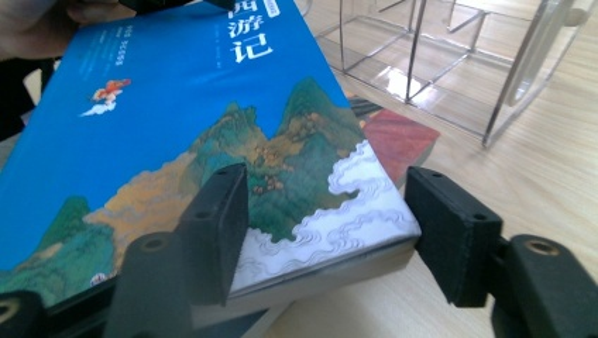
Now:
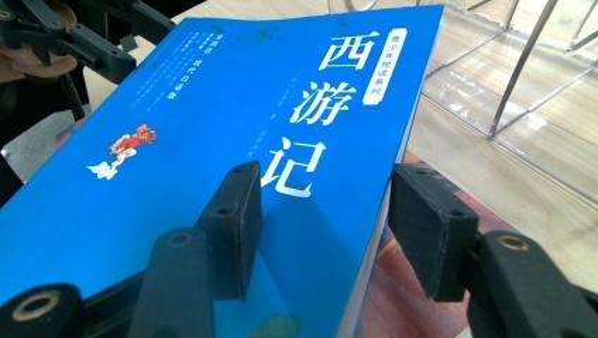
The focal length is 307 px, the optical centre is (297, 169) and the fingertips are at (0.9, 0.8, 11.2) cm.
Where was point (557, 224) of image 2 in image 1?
[457, 153]
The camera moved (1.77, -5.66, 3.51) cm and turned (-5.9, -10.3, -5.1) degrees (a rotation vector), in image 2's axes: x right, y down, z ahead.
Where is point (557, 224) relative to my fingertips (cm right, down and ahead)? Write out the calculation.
Same point in image 1: (457, 153)
Lens distortion: small
Corrected for the turn = (457, 153) rotated by (5.9, 10.3, 5.1) degrees = (540, 136)
Parallax in y = 136 − 224 = -88 px
Pixels from centre = 136 − 169 = -33 px
Depth = (focal length × move down − pixels from centre × move ahead) ÷ parallax = (307 × (-5.66) − (-33) × 3.51) ÷ (-88) = (-1737.62 − (-115.83)) ÷ (-88) = -1621.79 ÷ (-88) = 18.4 cm
Right of the camera ≈ 15.8 cm
Down from the camera ≈ 3.3 cm
From the fingertips = (right, down, depth) − fingertips = (15.8, 3.3, 18.4) − (0.9, 0.8, 11.2) = (14.9, 2.5, 7.2) cm
Is that point where the fingertips would close? no
